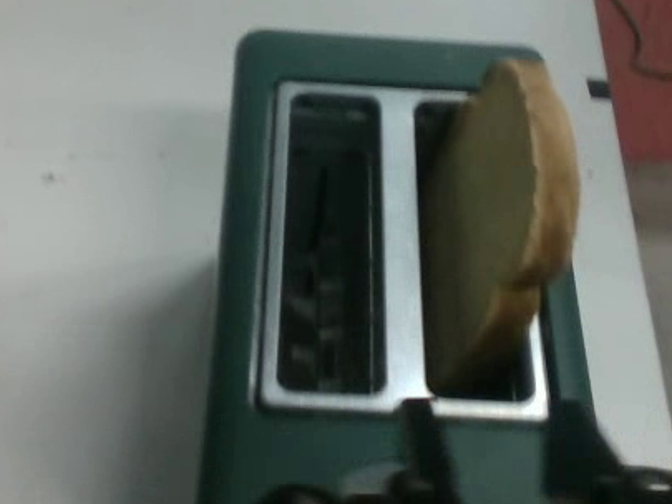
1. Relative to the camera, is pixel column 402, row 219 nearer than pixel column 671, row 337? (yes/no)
yes
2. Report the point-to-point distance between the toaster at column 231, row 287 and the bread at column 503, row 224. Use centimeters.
9.2
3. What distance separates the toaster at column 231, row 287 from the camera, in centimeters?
33.5
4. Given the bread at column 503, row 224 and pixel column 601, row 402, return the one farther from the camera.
pixel column 601, row 402
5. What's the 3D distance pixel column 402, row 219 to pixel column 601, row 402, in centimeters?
20.0
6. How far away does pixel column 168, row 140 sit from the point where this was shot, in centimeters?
57.2
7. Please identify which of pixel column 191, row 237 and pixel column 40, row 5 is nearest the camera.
pixel column 191, row 237
